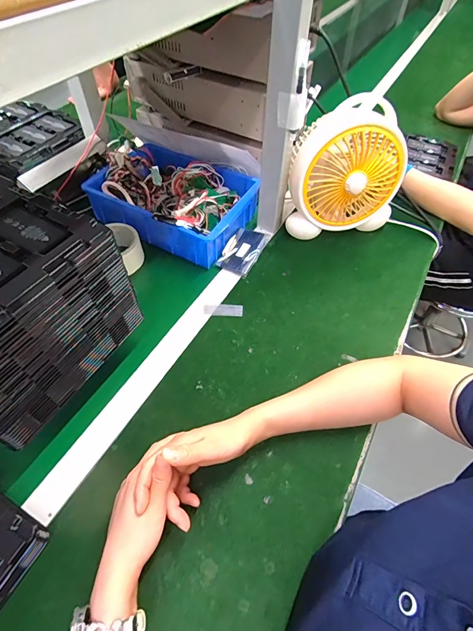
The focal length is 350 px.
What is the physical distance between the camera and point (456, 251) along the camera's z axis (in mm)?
921

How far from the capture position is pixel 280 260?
669 mm

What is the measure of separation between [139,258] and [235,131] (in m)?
0.346

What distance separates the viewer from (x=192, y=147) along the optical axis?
0.745 meters

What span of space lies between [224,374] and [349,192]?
1.275ft

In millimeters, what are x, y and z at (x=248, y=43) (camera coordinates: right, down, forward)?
(22, -487, 610)

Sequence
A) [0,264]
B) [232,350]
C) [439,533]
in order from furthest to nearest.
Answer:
1. [232,350]
2. [0,264]
3. [439,533]

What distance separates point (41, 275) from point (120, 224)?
34.6 centimetres

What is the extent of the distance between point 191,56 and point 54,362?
629mm

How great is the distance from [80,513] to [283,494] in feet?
0.796

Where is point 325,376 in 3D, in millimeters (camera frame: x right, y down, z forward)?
(124, 83, 486)

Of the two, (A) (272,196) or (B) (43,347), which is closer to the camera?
(B) (43,347)

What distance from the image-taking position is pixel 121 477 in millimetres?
460

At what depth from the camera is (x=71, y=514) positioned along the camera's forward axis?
1.417 feet

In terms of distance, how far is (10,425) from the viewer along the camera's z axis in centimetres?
39.2

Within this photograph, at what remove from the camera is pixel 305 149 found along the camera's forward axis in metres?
0.629

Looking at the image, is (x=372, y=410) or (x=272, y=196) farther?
(x=272, y=196)

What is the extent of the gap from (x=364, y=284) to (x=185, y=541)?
0.485 meters

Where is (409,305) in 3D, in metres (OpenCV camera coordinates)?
(0.306, -0.019, 0.610)

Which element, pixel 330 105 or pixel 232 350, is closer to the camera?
pixel 232 350

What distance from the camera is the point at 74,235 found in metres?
0.383

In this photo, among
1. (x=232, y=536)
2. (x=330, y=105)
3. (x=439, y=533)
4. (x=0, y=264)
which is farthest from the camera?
(x=330, y=105)

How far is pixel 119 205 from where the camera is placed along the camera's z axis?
65.8cm
